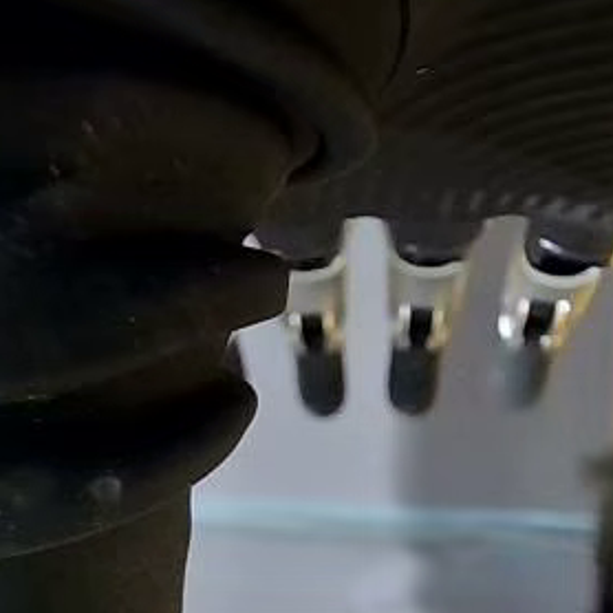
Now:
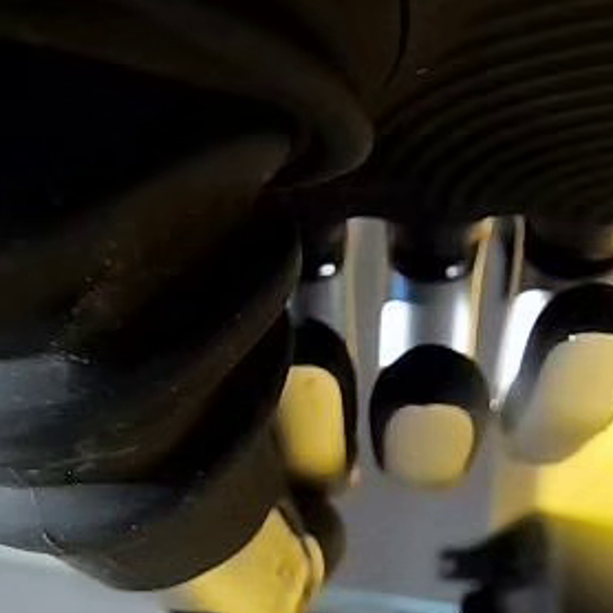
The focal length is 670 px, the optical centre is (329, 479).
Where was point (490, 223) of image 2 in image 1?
on the gripper
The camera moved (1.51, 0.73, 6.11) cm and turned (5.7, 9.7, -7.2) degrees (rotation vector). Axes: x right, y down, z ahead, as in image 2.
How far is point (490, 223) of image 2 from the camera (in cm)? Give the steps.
In image 1: it moves with the camera, so can't triangulate
Depth ≈ 10.4 cm
